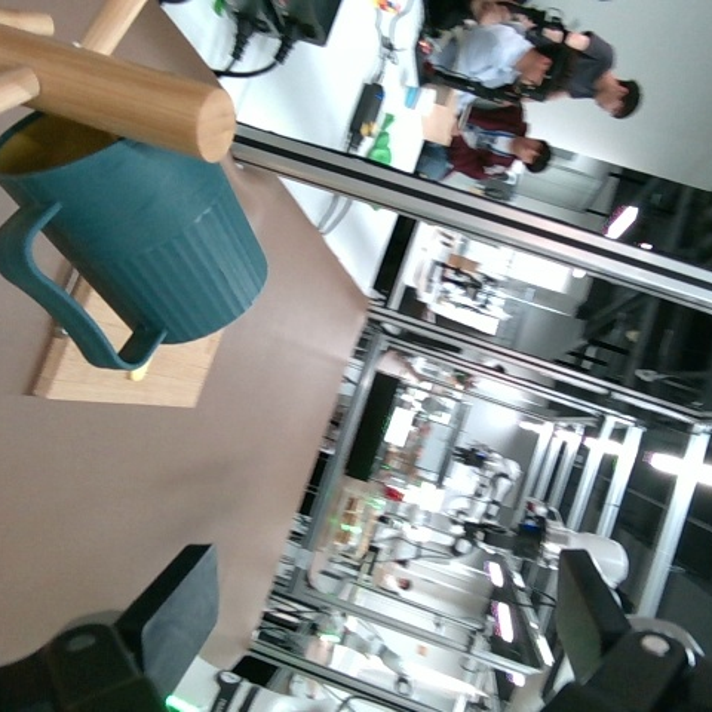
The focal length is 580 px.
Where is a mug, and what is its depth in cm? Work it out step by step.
Location: (146, 218)
Edges: (8, 280), (223, 172)
Size in pixels = √((223 − 8)² + (280 − 172)²) = 241 px
Real size ≈ 9.4 cm
Distance = focal length × real size ÷ size in pixels = 580 × 9.4 ÷ 241 = 22.6 cm
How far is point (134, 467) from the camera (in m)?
0.787
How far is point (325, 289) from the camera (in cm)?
142.5
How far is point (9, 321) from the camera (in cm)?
50.1
